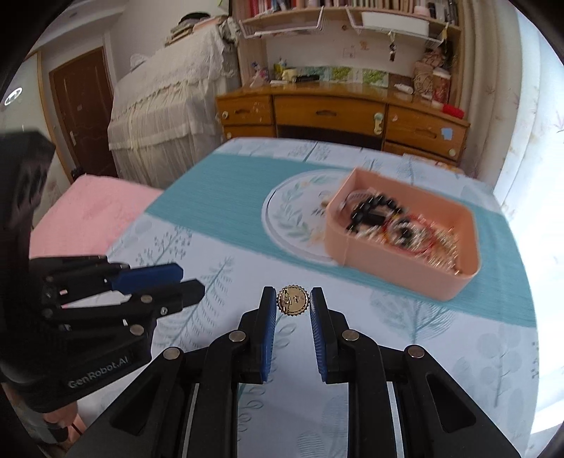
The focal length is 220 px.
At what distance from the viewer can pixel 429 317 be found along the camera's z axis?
0.170 meters

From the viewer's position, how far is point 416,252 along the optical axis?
0.204m

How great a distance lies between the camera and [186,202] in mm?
331

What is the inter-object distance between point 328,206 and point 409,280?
4.35 inches

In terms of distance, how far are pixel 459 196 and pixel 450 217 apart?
0.119 m

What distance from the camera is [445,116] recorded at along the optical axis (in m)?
0.542

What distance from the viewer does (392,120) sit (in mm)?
667

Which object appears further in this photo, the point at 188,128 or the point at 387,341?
the point at 188,128

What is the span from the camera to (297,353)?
0.164 metres

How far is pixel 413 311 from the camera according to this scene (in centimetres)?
17.7

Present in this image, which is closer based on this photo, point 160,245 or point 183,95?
point 160,245

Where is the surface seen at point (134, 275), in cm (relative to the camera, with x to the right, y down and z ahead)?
(-9.1, 1.9, 10.0)

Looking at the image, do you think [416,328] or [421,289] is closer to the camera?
[416,328]

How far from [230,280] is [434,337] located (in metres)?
0.214

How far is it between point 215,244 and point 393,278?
8.22 inches

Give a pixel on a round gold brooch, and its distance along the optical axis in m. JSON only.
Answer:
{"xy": [293, 303], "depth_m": 0.112}

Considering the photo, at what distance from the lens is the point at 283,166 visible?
0.382m

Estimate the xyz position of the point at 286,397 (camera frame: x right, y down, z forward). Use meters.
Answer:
(-0.004, 0.122, 0.138)
